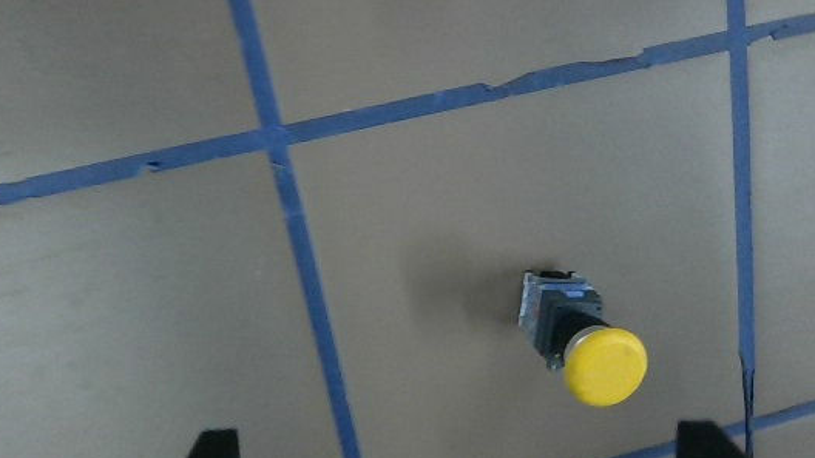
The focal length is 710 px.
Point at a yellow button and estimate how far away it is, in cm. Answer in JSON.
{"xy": [607, 361], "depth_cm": 31.7}
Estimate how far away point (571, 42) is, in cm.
35.1
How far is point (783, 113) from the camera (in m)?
0.382
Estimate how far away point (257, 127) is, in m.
0.337
